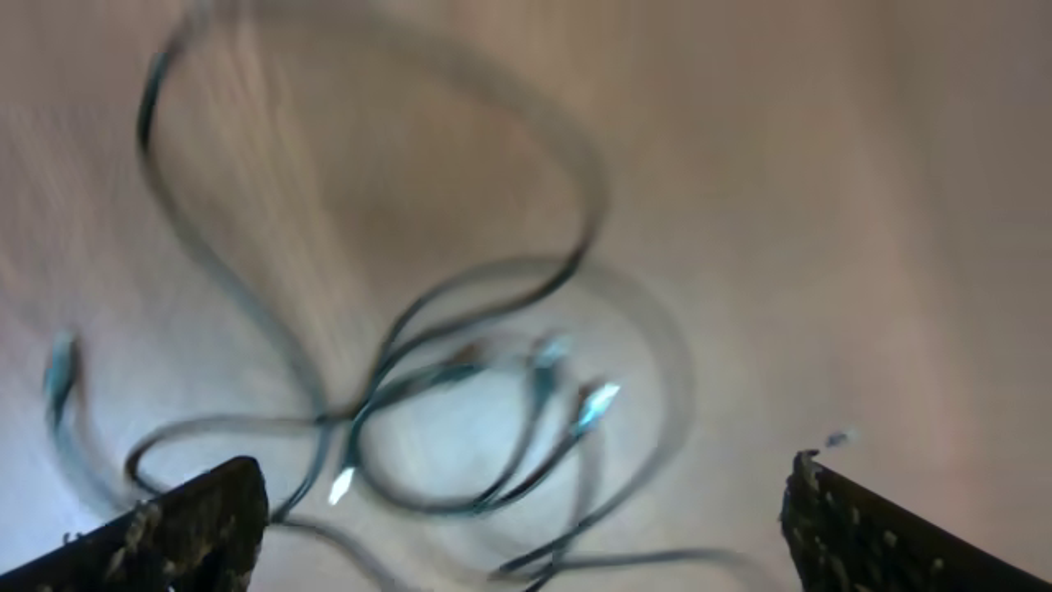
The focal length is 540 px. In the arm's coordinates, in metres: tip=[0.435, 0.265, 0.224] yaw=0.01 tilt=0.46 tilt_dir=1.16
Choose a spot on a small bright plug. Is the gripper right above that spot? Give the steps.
Small bright plug: pixel (595, 403)
Going straight down, the gripper lands at: (450, 337)
Gap right in the image ≈ 0.094 m
Gap up in the image ≈ -0.045 m
Image right, in the arm's axes = (cos(yaw), sin(yaw)) = (cos(0.01), sin(0.01)) = (1.000, 0.010)
Image up, in the arm's axes = (-sin(yaw), cos(yaw)) = (-0.010, 1.000)
Move = gap right × image right + gap up × image up = 0.094 × (1.000, 0.010) + (-0.045) × (-0.010, 1.000) = (0.094, -0.044) m
New position = tip + move = (0.435, 0.265) + (0.094, -0.044) = (0.529, 0.221) m
Distance to move = √(0.094² + (-0.044)²) = 0.104 m
Lined up (within 0.02 m)? 0.104 ≥ 0.02, so no
